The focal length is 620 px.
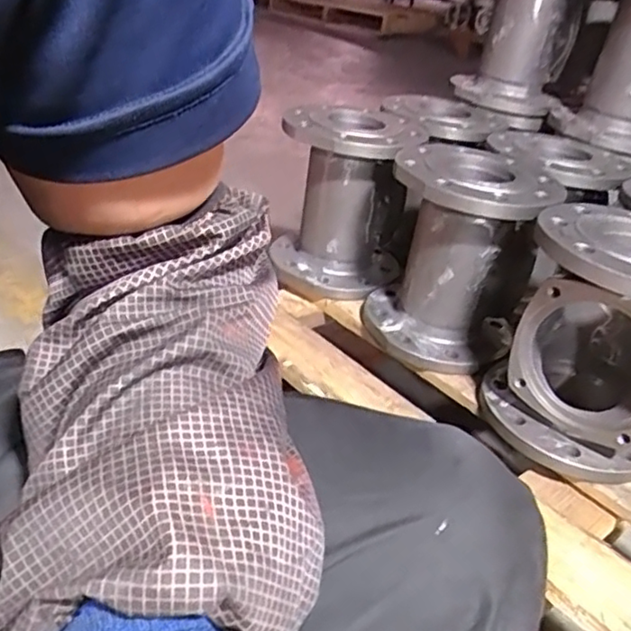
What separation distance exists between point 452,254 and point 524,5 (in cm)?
45.0

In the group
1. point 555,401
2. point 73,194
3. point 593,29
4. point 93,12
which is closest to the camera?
point 93,12

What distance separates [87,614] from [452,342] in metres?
0.63

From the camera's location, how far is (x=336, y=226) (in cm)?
84.4

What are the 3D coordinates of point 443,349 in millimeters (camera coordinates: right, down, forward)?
(157, 41, 756)

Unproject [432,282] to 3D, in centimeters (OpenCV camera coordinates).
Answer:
(13.7, -3.9, 72.9)

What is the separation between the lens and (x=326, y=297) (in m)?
0.85

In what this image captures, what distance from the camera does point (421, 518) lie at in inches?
9.47

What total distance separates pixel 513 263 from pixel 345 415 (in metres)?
0.54

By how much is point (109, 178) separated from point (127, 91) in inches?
1.43

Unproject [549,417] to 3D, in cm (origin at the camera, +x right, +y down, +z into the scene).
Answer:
(24.3, 10.6, 64.4)

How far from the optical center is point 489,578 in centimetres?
23.0

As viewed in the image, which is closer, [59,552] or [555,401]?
[59,552]

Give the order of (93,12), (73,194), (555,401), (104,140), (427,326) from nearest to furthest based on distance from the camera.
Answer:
(93,12) → (104,140) → (73,194) → (555,401) → (427,326)

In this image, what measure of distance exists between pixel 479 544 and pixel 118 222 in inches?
7.37

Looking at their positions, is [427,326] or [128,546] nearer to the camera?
[128,546]

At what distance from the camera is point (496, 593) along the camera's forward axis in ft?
0.75

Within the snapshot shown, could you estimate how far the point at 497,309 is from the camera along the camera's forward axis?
0.81 meters

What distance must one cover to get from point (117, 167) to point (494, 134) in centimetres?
71.6

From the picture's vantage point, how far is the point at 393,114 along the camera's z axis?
0.86m

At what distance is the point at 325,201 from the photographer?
0.84 metres

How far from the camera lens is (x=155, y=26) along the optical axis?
19.3cm

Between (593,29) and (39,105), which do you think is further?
(593,29)
